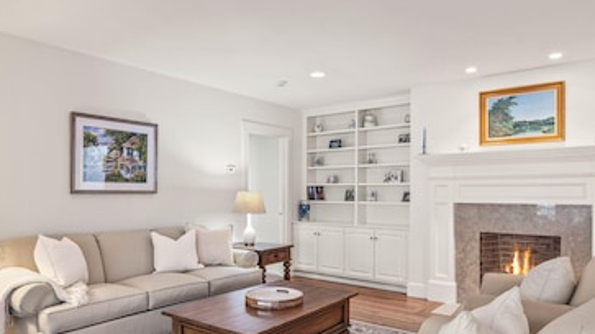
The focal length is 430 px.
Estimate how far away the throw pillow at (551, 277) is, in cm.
248.4
